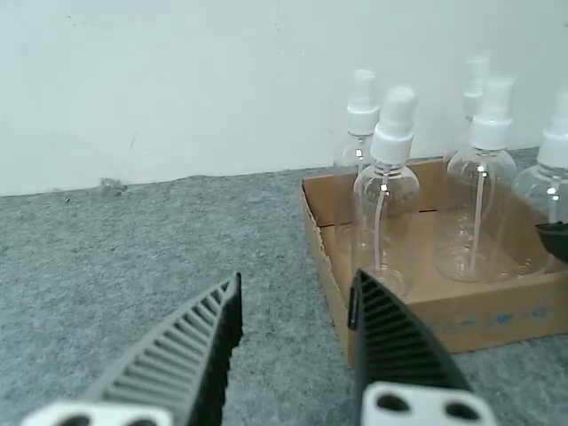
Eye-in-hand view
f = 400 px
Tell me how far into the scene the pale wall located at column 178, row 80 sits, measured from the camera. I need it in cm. Approx. 44.7 cm
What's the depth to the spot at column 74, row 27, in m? Approx. 0.416 m
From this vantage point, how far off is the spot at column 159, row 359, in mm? Approx. 87 mm
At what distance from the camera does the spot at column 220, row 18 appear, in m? Approx. 0.407 m
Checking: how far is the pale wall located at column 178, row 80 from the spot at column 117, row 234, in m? Approx. 0.184 m
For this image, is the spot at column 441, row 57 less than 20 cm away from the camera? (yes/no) No
